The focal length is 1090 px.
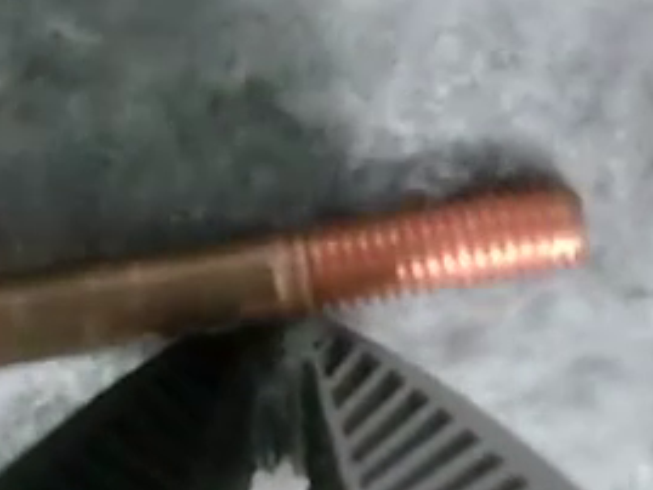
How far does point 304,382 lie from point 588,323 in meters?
0.037

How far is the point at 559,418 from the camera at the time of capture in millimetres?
140

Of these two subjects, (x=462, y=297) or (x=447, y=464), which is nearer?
(x=447, y=464)

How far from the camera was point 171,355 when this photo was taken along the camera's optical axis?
0.406ft

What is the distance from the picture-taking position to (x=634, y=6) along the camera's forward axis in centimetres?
11.4

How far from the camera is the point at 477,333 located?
0.134 metres

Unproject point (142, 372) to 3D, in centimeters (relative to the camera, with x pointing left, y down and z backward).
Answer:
(2.0, 1.4, -12.0)

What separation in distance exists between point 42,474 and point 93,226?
0.032m

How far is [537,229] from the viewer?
0.393 feet

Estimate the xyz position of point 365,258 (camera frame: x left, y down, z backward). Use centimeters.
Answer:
(-0.4, 0.1, -12.0)

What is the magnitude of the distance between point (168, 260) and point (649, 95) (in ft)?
0.183

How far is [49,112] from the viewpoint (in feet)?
0.382

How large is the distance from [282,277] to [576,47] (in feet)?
0.132

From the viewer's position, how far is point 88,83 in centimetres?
11.5

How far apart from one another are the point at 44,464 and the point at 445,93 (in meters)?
0.056

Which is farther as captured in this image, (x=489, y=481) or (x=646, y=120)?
(x=646, y=120)

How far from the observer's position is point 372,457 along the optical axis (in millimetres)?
103

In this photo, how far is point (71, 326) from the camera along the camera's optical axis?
0.400 ft

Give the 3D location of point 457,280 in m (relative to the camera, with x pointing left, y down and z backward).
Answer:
(-0.015, 0.004, -0.122)

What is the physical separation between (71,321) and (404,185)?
40 mm
